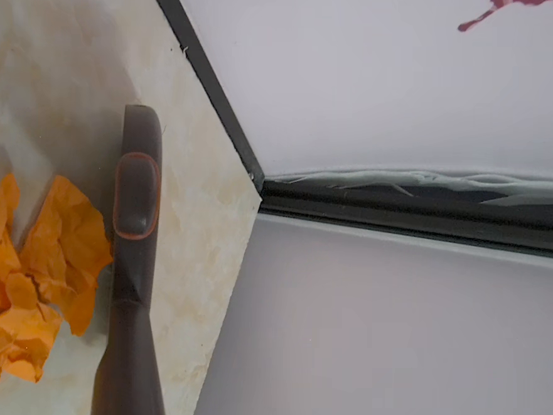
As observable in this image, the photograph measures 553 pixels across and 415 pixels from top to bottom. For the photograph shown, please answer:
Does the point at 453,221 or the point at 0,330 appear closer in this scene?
the point at 0,330

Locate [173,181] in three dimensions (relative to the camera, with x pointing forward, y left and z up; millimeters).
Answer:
(309, 77, 18)

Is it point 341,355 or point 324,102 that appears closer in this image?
point 324,102

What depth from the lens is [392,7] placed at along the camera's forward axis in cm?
33.2

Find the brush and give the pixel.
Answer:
(136, 198)

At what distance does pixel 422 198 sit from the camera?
1.603 feet

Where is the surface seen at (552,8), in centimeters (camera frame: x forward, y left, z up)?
(32.7, -15.0, 10.7)

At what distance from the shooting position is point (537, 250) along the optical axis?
1.539 ft

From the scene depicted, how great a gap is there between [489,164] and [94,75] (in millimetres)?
373

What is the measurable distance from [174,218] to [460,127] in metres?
0.257

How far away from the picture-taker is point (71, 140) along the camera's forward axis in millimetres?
208

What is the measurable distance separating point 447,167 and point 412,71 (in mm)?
133

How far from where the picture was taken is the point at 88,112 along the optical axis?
21.8 cm

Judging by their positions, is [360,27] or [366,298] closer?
[360,27]

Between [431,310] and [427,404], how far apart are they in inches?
3.24

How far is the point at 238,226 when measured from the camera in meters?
0.431

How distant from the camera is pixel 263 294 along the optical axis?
20.03 inches

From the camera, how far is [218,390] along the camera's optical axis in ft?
1.538
